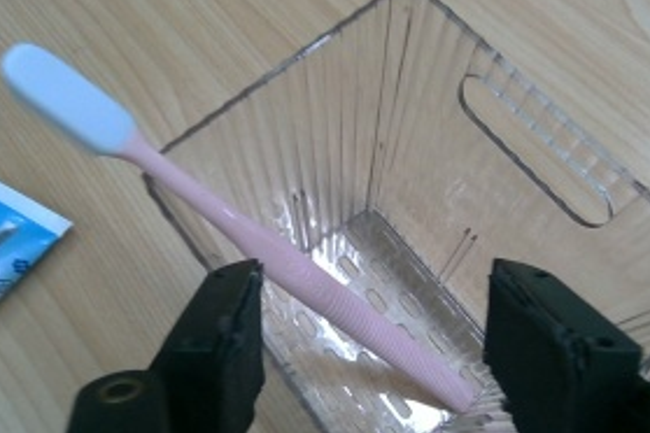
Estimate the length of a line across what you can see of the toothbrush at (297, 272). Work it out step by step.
Actual span ≈ 18.2 cm
Edges: (5, 53), (469, 401)
Span in the image = √((469 − 5)² + (401 − 53)²) = 580 px
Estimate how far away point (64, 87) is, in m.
0.110
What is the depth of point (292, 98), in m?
0.142
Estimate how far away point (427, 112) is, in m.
0.161
